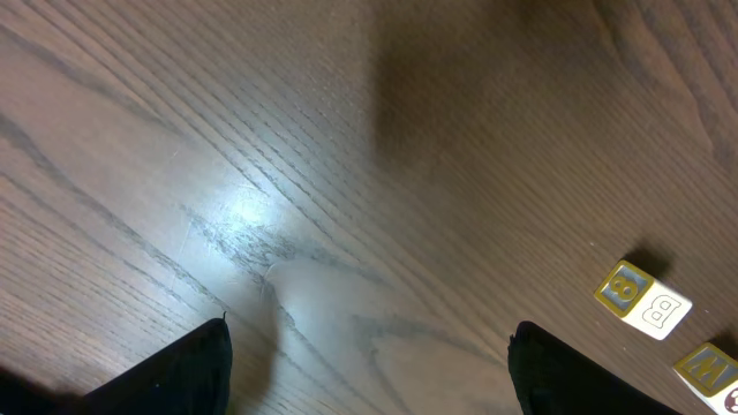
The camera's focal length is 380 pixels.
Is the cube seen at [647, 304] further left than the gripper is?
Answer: no
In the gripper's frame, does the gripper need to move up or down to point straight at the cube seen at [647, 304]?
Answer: down
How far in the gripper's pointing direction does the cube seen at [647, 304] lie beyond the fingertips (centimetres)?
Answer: 9
